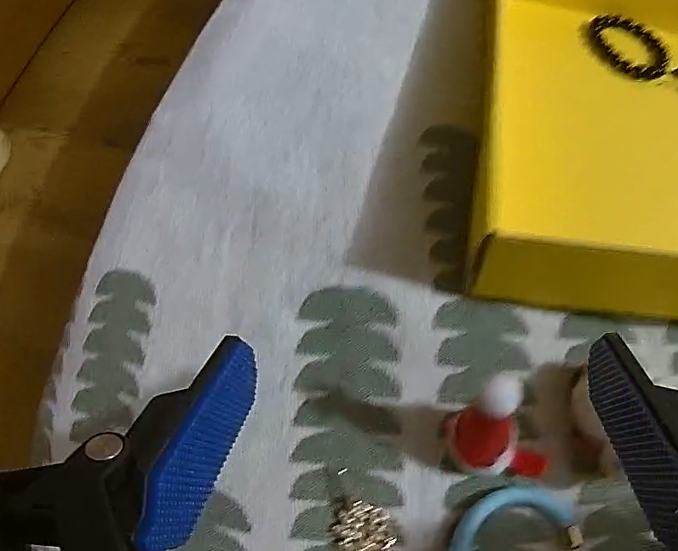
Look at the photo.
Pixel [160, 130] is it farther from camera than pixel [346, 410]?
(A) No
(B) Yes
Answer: B
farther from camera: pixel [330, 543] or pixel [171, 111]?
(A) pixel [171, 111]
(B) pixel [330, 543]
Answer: A
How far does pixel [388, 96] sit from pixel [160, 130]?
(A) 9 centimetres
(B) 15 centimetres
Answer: B
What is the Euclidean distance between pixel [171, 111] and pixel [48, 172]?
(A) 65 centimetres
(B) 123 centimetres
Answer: A
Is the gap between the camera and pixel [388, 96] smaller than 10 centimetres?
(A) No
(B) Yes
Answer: A
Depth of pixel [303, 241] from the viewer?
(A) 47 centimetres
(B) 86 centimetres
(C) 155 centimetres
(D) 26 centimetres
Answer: D
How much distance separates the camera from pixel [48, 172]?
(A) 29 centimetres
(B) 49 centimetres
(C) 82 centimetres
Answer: C
